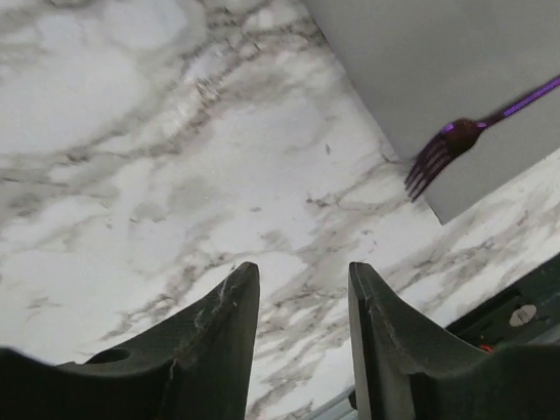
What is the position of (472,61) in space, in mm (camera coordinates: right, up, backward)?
(104, 80, -229)

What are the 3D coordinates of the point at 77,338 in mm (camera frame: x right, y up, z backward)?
(-129, -83, -297)

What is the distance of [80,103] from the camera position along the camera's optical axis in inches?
8.24

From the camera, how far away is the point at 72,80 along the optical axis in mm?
203

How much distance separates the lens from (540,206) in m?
0.329

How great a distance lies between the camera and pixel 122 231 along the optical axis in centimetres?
25.5

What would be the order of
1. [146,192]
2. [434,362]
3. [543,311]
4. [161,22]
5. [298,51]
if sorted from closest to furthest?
[434,362]
[161,22]
[298,51]
[146,192]
[543,311]

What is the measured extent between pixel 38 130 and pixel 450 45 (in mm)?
203

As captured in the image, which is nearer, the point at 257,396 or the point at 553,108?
the point at 553,108

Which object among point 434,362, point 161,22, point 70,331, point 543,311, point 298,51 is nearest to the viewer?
point 434,362

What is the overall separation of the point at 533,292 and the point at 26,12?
17.23 inches

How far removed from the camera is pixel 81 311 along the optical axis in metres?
0.284

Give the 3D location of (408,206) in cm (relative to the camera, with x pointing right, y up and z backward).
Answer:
(8.8, 0.2, -29.5)

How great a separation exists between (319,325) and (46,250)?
0.199 meters

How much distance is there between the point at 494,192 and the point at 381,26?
0.541ft

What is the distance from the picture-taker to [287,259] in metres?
0.299

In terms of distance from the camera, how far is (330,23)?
20.1 cm

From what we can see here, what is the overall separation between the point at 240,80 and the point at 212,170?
0.052m

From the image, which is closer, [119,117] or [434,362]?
[434,362]

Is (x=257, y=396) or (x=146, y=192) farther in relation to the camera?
(x=257, y=396)

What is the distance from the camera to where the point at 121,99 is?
0.212m

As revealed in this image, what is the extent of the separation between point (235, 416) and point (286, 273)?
7.74 inches

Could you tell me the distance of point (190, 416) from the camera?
0.239ft
